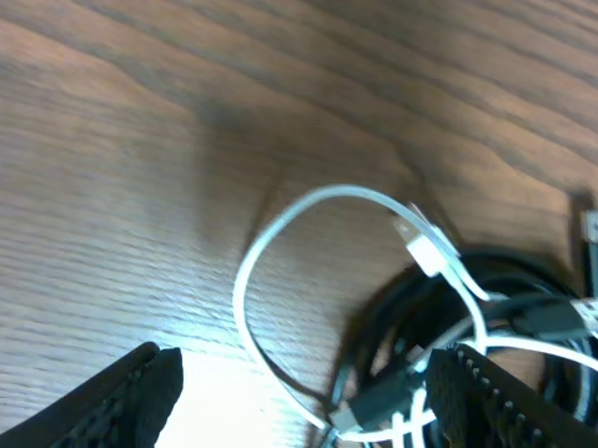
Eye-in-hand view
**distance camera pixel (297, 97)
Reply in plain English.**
Relative to the camera, pixel (297, 97) sits at a depth of 15.6 cm.

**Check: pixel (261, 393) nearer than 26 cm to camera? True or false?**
True

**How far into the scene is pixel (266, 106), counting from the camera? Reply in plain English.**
In this image, the depth of pixel (266, 106) is roughly 15.4 cm.

